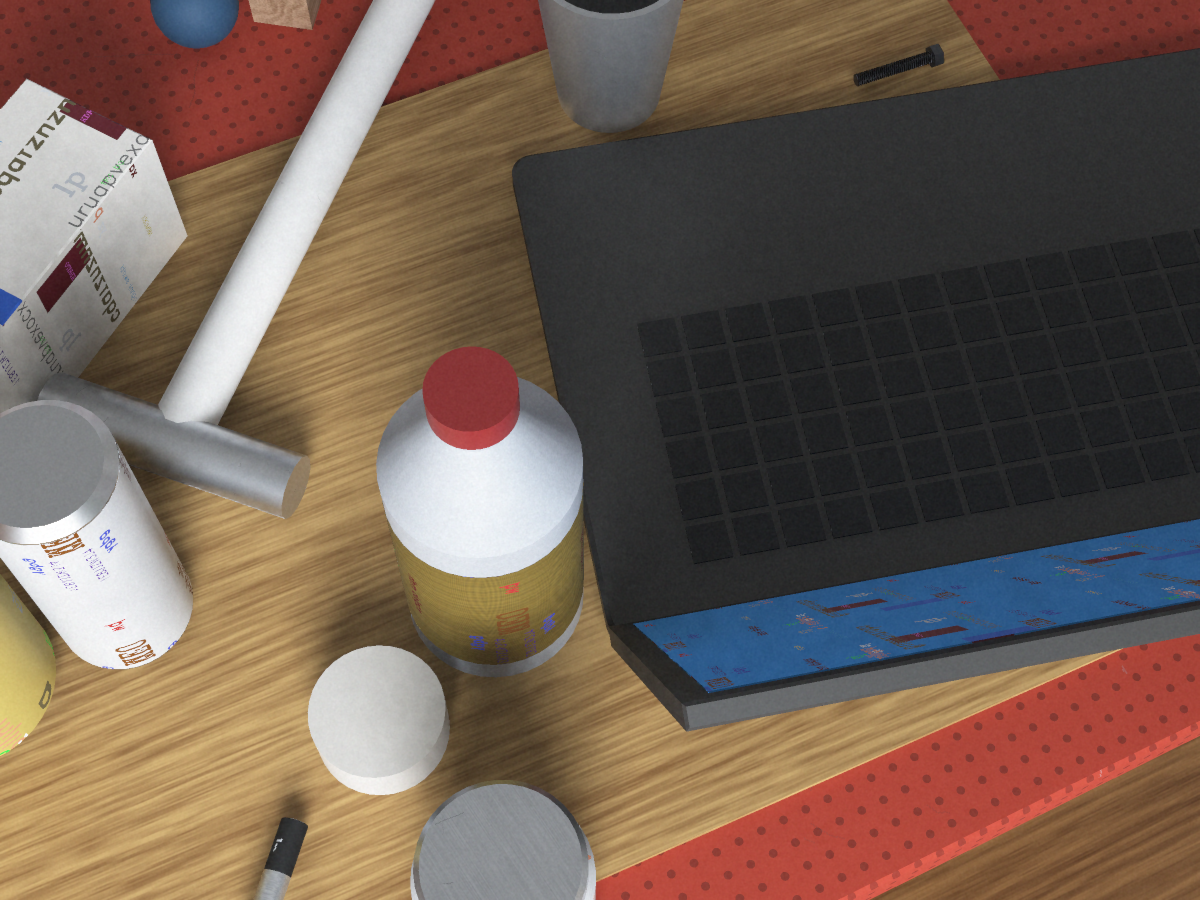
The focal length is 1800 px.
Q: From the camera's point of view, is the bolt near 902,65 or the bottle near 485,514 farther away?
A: The bolt.
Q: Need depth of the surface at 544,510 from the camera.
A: Approx. 59.4 cm.
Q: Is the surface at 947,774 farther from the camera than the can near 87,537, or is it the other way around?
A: The surface at 947,774.
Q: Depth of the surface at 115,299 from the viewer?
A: Approx. 75.8 cm.
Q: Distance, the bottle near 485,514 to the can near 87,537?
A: Approx. 13.3 cm.
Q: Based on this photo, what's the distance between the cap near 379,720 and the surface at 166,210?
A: Approx. 24.4 cm.
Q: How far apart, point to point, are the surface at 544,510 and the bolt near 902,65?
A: Approx. 34.2 cm.
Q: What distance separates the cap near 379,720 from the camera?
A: Approx. 67.1 cm.
